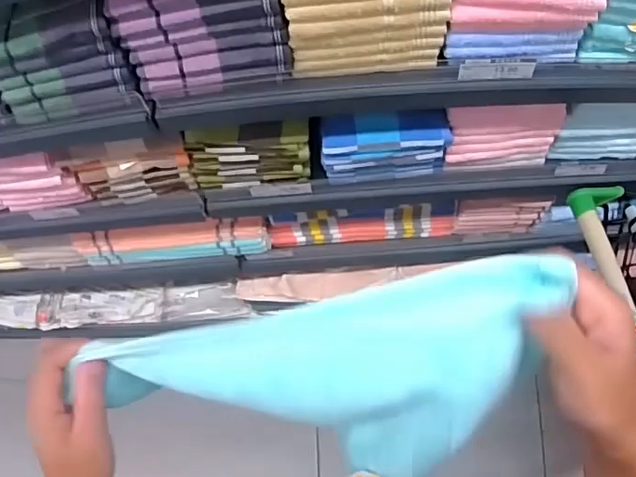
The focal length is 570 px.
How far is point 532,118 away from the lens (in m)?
0.831

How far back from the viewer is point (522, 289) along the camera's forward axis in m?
0.258

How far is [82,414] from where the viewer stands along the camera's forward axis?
0.341 m

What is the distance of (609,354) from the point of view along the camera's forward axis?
259mm

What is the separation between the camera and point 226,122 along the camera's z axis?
80.2 cm

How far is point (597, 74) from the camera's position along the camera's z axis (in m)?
0.731

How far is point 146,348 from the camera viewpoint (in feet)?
1.063

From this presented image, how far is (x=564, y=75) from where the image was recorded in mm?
719

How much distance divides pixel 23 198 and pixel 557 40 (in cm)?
92.8

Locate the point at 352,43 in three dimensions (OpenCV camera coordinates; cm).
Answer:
(4.3, -23.3, 65.9)

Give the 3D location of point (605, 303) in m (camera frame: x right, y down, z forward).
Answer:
(0.147, 0.033, 0.265)

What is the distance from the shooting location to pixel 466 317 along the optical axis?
26.6cm

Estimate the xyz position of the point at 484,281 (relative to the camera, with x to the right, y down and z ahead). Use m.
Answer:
(0.078, 0.020, 0.259)
